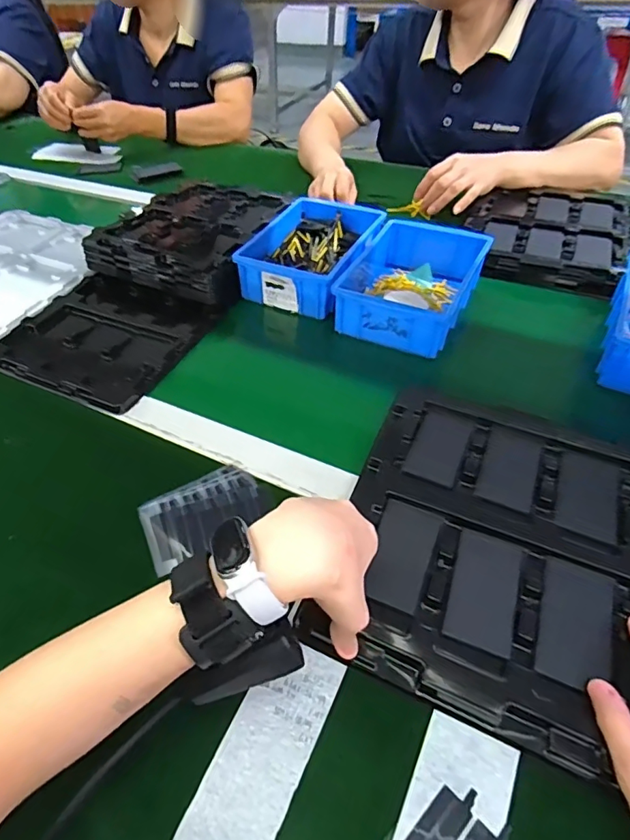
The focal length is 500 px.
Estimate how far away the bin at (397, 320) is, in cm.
63.3
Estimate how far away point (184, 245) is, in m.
0.74
